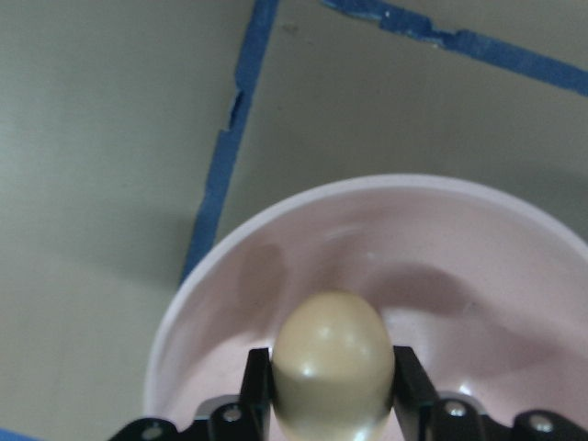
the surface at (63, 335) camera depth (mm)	196
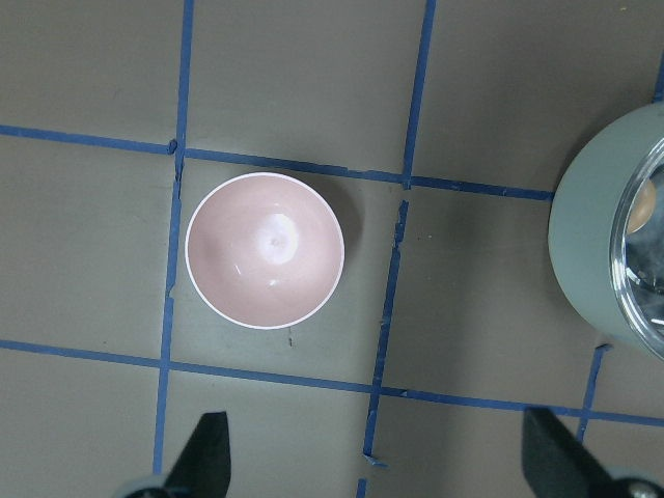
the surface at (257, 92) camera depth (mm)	487
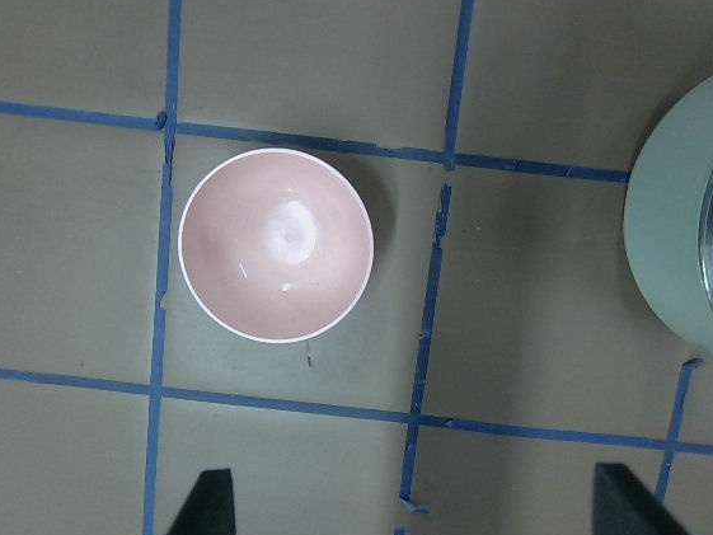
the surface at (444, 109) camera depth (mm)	491
